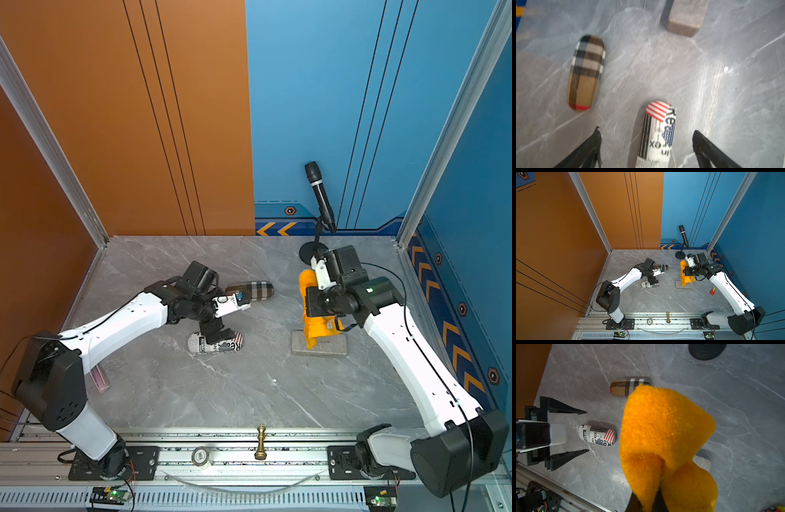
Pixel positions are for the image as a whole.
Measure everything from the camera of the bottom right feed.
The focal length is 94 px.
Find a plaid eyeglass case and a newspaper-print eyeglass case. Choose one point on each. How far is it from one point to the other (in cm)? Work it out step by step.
Plaid eyeglass case: pixel (626, 386), depth ≈ 33.6 cm
Newspaper-print eyeglass case: pixel (597, 435), depth ≈ 34.3 cm
Offset across the image ≈ 19.6 cm
Depth offset = 34.3 - 33.6 = 0.7 cm
Straight-line distance = sqrt(offset across the image^2 + depth offset^2) = sqrt(19.6^2 + 0.7^2) = 19.6 cm
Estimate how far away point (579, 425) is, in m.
0.417
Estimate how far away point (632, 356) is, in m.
0.393
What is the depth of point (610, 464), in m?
0.356
